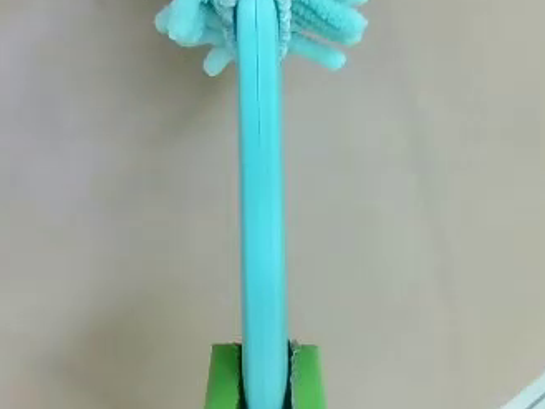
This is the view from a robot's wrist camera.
Estimate the real-world distance between the handle at pixel (264, 219) and the point at (514, 182). Use cm. Digits only.
=> 26.4
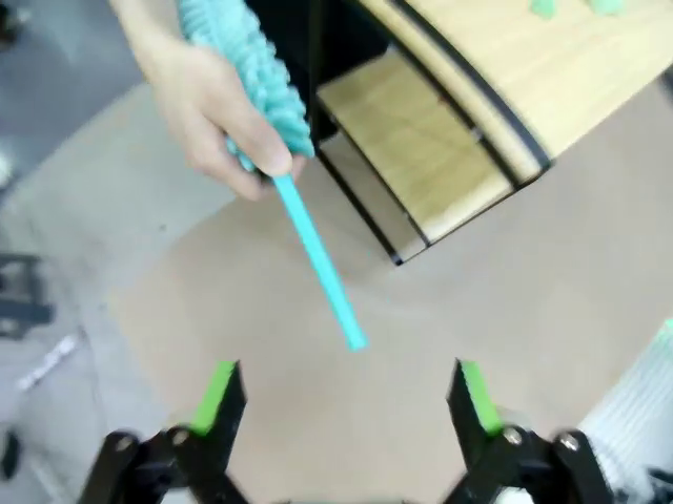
Estimate the real-world distance between the duster at pixel (253, 74) and the point at (40, 113). Use cm. Digits only.
=> 206.3
